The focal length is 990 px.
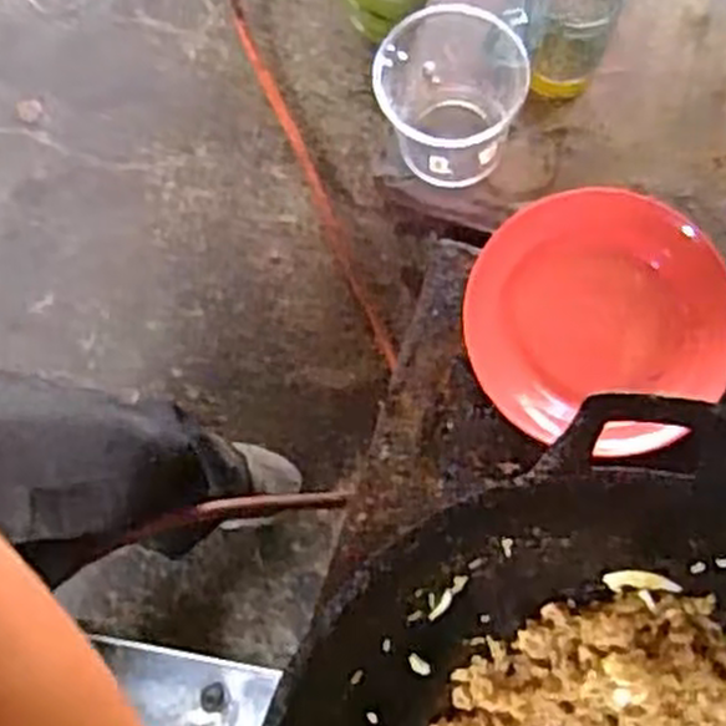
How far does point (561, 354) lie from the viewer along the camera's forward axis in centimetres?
77.1

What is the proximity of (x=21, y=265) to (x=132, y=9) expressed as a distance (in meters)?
0.434

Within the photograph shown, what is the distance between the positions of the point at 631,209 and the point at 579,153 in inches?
3.19

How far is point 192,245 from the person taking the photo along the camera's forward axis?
1.470 meters

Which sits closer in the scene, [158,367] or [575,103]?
[575,103]

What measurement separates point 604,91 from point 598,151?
0.055m

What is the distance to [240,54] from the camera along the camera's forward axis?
150.7cm

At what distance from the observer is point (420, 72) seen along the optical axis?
2.803 feet

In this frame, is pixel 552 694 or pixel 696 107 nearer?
pixel 552 694

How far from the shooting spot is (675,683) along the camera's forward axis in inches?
22.11

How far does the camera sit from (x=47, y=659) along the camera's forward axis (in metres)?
0.278

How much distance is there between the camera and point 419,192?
831 millimetres

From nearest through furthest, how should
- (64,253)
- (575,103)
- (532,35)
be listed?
(532,35) < (575,103) < (64,253)

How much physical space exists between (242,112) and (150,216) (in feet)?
0.682

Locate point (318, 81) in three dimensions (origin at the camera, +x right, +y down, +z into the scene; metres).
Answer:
(-0.066, -0.422, 1.481)

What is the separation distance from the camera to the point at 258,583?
137.8 centimetres

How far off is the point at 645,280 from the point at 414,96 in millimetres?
256

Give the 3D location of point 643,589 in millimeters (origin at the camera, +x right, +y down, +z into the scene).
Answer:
(167, 135, 581)

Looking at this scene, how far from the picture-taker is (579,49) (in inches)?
29.47

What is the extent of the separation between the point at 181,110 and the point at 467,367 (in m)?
0.885

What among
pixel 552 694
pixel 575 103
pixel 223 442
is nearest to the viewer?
pixel 552 694

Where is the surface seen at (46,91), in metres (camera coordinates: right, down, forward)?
(-0.471, -0.407, 1.508)

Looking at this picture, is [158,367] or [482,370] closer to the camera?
[482,370]
